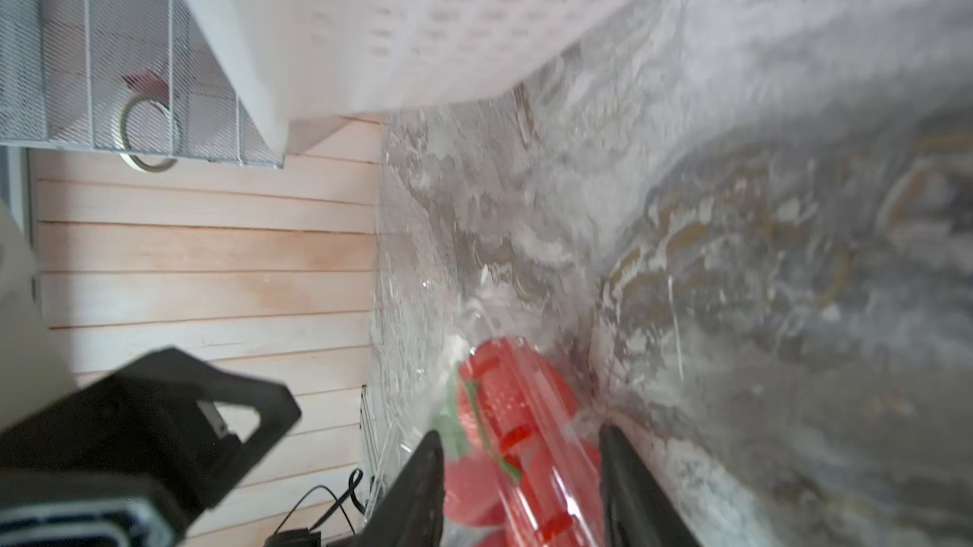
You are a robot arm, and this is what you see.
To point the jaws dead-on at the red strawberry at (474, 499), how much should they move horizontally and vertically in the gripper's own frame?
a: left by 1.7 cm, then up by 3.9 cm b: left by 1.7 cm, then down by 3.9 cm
b: left by 1.7 cm, then down by 3.9 cm
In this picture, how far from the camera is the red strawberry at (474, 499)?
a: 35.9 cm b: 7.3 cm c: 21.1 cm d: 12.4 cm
d: 12.4 cm
